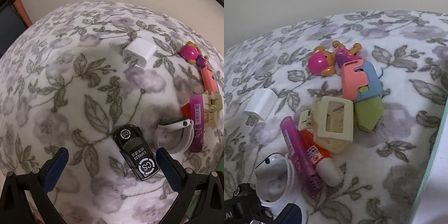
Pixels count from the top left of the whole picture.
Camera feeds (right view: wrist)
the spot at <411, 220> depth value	104 mm
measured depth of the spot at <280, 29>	527 mm
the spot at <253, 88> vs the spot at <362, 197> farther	the spot at <253, 88>
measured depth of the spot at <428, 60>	229 mm
